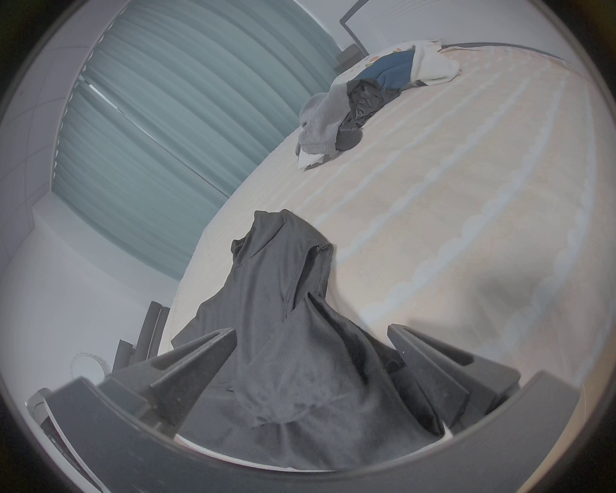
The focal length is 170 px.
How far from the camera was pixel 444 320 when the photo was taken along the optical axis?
0.090 metres

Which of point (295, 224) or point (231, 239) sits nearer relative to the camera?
point (295, 224)

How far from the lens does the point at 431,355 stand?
51mm

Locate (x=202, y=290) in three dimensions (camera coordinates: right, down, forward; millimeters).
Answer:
(-352, 145, 490)

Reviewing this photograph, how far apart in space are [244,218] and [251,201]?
103 mm

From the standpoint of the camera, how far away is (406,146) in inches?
7.98

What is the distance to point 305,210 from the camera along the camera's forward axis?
290 millimetres

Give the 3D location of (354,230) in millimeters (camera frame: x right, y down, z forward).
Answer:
(56, -19, 193)

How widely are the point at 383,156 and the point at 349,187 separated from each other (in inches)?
2.94

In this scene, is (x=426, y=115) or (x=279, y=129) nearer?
(x=426, y=115)

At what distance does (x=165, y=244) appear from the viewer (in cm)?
173.7

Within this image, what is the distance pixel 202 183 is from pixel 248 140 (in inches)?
24.53

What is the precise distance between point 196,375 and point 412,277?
15.6cm

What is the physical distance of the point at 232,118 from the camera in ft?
3.698

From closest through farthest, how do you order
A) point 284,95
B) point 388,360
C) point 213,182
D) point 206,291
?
point 388,360 → point 206,291 → point 284,95 → point 213,182

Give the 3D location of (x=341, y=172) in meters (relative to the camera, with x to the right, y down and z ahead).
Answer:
(0.061, -0.134, 0.282)

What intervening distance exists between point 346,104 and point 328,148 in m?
0.135

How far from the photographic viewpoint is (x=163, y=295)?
1855 millimetres

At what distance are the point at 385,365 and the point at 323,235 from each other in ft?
0.546

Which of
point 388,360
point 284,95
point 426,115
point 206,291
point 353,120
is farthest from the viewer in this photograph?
point 284,95

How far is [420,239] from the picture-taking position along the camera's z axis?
0.434 feet

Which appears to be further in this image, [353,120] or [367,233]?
[353,120]

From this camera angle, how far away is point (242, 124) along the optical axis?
117.9 centimetres
